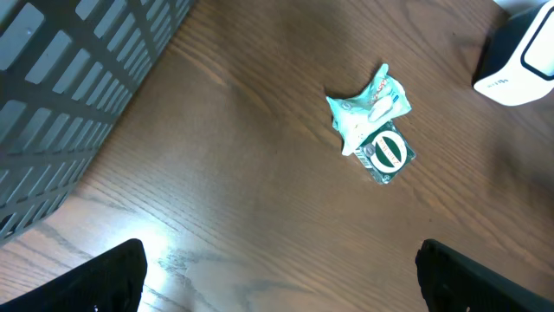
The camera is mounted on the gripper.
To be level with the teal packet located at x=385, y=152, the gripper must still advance 26.9cm.
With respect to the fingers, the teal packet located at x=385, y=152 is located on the right.
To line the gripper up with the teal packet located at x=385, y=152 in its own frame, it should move 14.2cm to the right and 8.8cm down.
